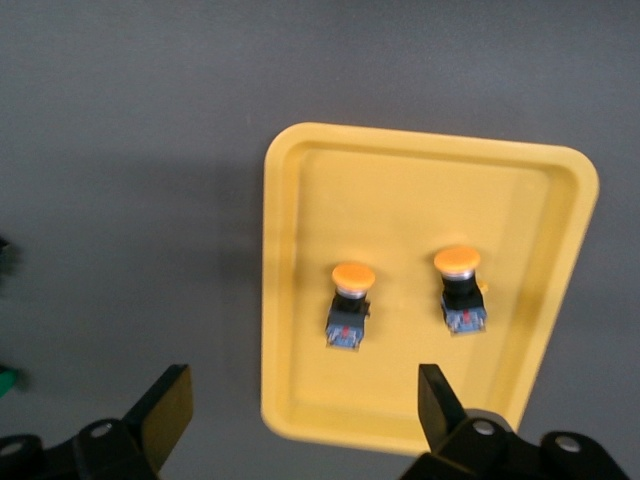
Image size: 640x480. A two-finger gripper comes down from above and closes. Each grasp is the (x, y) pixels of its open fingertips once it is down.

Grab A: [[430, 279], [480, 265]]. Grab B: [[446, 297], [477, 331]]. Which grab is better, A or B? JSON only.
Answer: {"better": "A", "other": "finger_hits_object"}

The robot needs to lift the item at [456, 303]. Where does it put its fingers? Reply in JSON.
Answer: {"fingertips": [[439, 324], [478, 243]]}

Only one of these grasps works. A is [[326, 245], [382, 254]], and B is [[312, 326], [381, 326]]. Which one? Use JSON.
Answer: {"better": "B", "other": "misses"}

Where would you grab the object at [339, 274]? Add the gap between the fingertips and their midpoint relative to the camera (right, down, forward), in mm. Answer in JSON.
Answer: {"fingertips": [[320, 298], [380, 306]], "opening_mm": 60, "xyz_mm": [27, 60, 383]}

